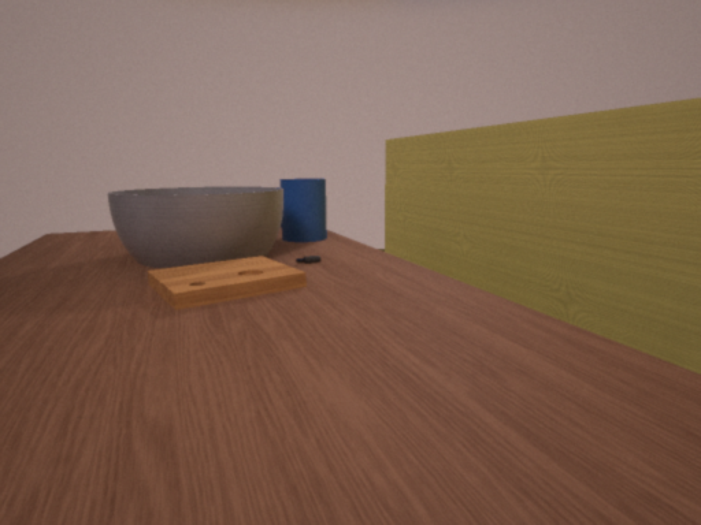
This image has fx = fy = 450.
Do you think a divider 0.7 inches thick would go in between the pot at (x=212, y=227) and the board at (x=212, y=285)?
yes
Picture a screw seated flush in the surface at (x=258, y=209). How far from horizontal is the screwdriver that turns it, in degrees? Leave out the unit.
4
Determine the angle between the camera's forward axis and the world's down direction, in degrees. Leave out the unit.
78
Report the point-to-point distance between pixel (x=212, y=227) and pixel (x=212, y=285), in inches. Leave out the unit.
6.0
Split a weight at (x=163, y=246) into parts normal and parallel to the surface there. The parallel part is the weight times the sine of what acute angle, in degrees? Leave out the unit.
69
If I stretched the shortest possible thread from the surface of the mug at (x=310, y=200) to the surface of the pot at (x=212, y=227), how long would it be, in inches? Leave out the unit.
1.8
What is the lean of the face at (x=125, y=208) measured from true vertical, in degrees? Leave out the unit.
3
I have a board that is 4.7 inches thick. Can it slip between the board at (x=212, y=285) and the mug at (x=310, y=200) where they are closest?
yes
